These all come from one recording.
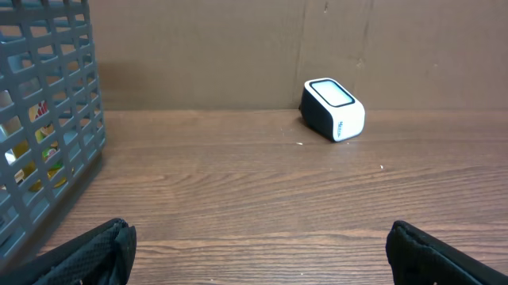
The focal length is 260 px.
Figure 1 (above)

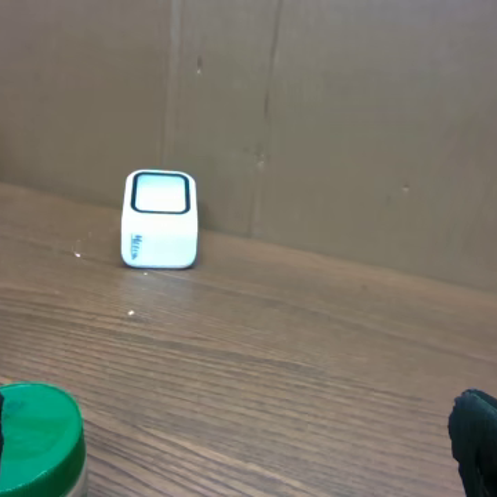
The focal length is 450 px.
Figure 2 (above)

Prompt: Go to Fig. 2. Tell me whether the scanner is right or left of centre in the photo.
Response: left

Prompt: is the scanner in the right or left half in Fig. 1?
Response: right

